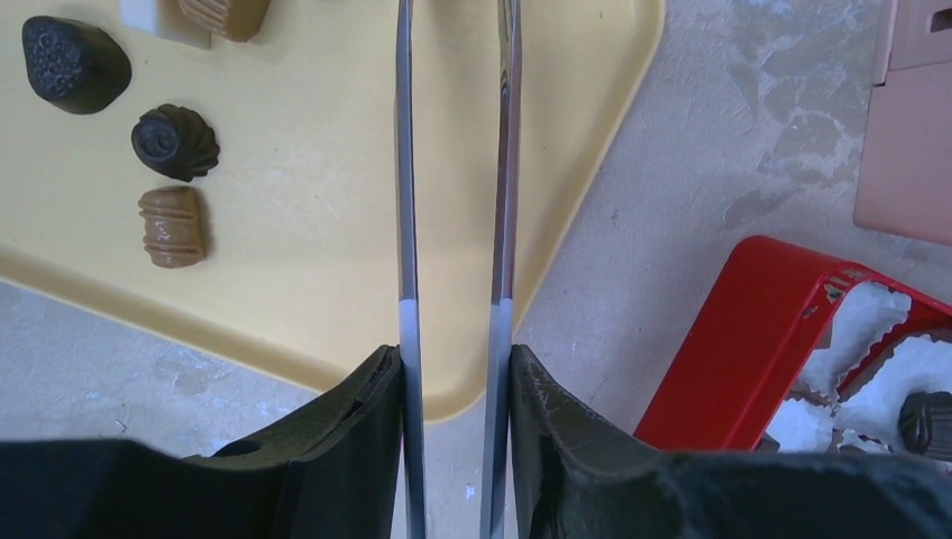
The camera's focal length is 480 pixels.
If the red box at pixel column 781, row 285 is the target, which direction of camera turn would worsen the aim, right or left?
Options: right | left
left
After spinning the image half a turn, is the red box at pixel column 781, row 285 on the right-hand side?
Options: no | yes
no
